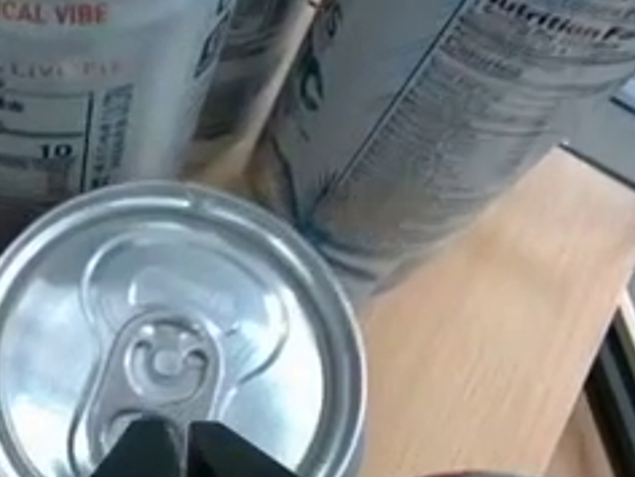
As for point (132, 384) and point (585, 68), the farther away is point (585, 68).
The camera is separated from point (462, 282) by 27.6 cm.
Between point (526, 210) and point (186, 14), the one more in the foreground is point (186, 14).
